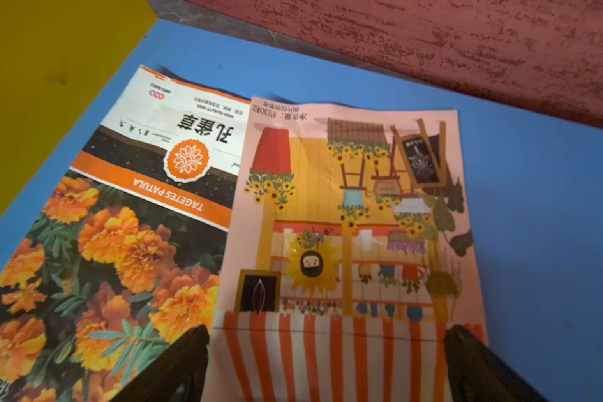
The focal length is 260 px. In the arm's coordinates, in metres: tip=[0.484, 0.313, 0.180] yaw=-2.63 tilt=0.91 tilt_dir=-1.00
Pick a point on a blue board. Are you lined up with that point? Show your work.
Blue board: at (584, 199)
Going straight down, the gripper lands at: (324, 341)
Error right in the image ≈ 0.122 m
Error up in the image ≈ 0.055 m
Image right, in the arm's axes = (cos(yaw), sin(yaw)) = (cos(-2.63), sin(-2.63)) = (-0.872, -0.490)
Image up, in the arm's axes = (-sin(yaw), cos(yaw)) = (0.490, -0.872)
Move = error right × image right + error up × image up = 0.122 × (-0.872, -0.490) + 0.055 × (0.490, -0.872) = (-0.079, -0.108) m
Target = tip + move = (0.484, 0.313) + (-0.079, -0.108) = (0.405, 0.205) m
Length of the move = √((-0.079)² + (-0.108)²) = 0.134 m
Lined up (within 0.02 m)? 0.134 ≥ 0.02, so no
